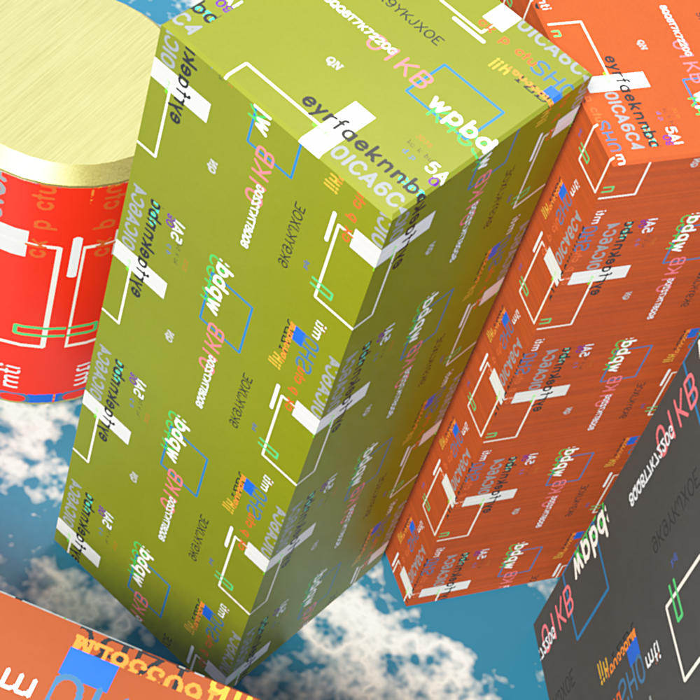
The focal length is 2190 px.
Q1. Tell me how much more distant point <137, 1> is than point <537, 618>. (in m)
A1. 0.125

Q2. If I'm looking through this camera, how far away is the box located at <298, 299>, in m?
A2. 0.491

Q3. Looking at this photo, what's the depth of point <173, 428>, in m?
A3. 0.558

Q4. Would point <54, 621> be farther from the viewpoint than point <481, 582>?
A4. No.

Q5. Find the distance between point <348, 555> and the camera. (in m)
A5. 0.622

Q6. Distance of point <54, 198> from the lens, in m?
A6. 0.585

